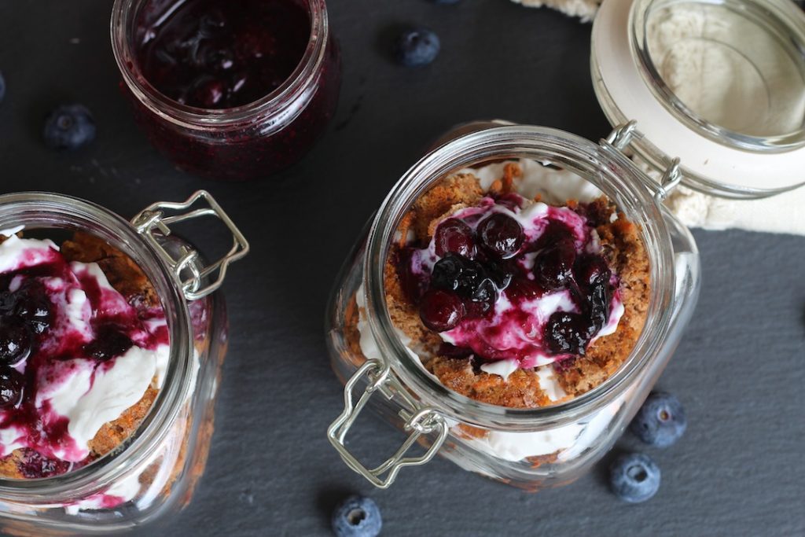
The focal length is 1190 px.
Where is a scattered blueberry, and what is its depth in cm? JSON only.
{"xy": [659, 421], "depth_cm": 37.2}
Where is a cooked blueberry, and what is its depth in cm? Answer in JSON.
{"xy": [465, 279], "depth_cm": 29.0}
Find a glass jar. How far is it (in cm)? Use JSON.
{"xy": [484, 421], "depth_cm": 29.2}
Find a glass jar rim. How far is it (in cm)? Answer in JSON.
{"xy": [535, 152], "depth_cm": 31.7}
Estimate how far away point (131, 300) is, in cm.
31.8
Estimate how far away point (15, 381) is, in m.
0.299
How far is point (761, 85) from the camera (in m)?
0.391
